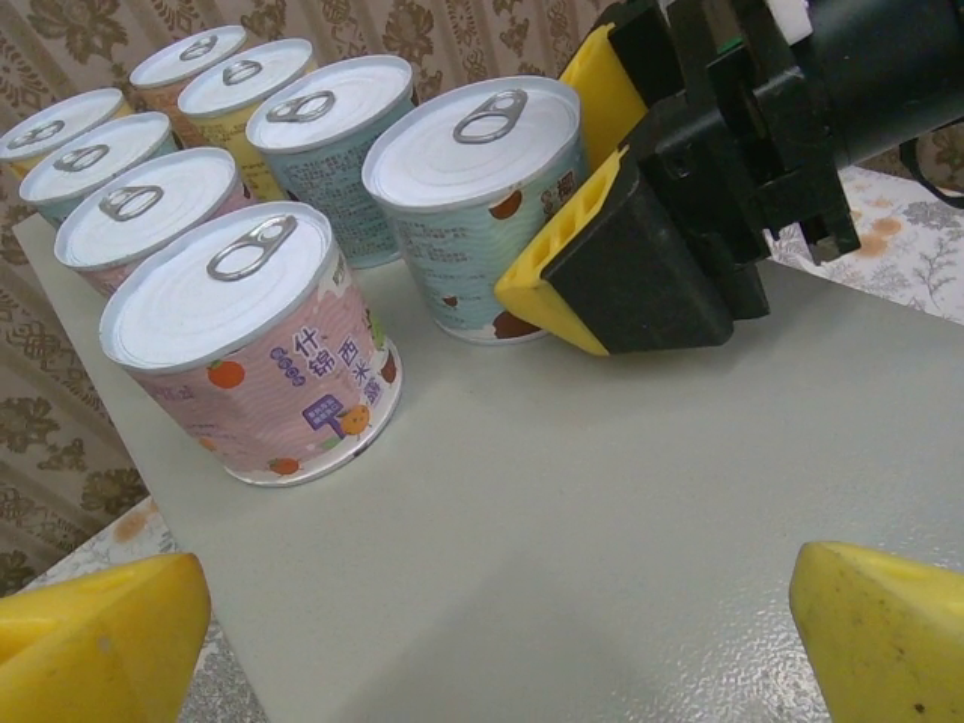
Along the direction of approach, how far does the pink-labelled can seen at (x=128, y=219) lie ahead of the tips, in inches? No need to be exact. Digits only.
6
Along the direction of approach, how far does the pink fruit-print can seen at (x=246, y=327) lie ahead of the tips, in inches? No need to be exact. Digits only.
3
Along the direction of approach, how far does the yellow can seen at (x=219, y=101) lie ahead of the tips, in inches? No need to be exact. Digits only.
10
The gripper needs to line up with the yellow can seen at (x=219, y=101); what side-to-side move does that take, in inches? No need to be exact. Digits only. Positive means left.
+5
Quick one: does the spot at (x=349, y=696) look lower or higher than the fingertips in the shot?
lower
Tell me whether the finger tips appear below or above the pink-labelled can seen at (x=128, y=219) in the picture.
below
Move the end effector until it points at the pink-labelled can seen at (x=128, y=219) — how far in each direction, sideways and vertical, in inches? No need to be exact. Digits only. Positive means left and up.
(+6, +1)
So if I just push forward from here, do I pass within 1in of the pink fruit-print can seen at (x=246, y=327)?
no
